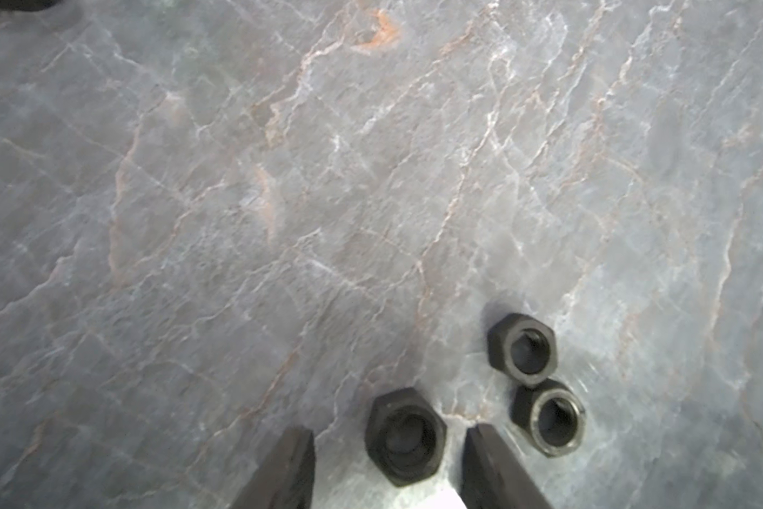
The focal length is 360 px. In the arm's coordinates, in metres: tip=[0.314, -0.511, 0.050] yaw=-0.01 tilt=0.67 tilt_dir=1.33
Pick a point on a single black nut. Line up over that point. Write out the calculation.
Single black nut: at (406, 437)
Spot straight below the gripper: (371, 417)
Gap right in the picture: about 0.012 m
Gap up in the picture: about -0.007 m
Picture right, in the arm's axes = (cos(yaw), sin(yaw)) = (cos(-0.01), sin(-0.01)) = (1.000, -0.010)
Picture up, in the arm's axes = (-sin(yaw), cos(yaw)) = (0.010, 1.000)
Move = gap right * picture right + gap up * picture up = 0.012 * (1.000, -0.010) + (-0.007) * (0.010, 1.000) = (0.012, -0.007) m
Target = tip + move = (0.314, -0.511) + (0.012, -0.007) = (0.326, -0.518) m
Distance to move = sqrt(0.012^2 + (-0.007)^2) = 0.014 m
Lined up before moving (within 0.02 m)? 0.014 < 0.02, so yes
